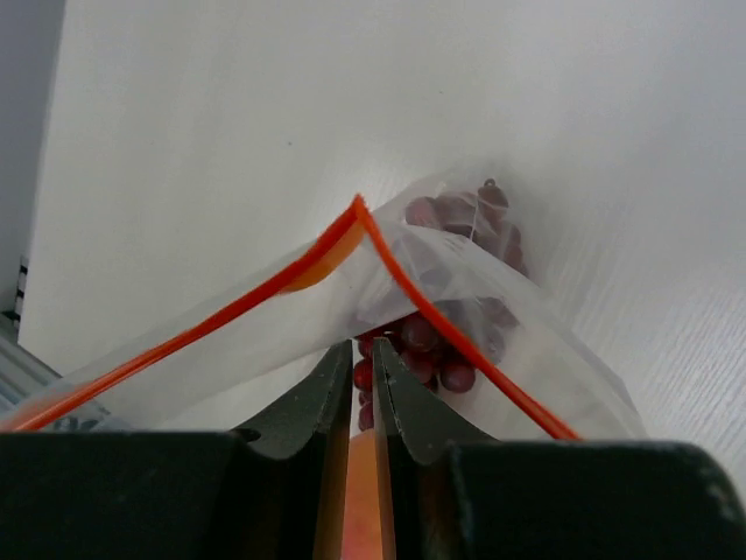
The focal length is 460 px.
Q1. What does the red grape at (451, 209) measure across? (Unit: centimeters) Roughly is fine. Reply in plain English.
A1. 2 cm wide.

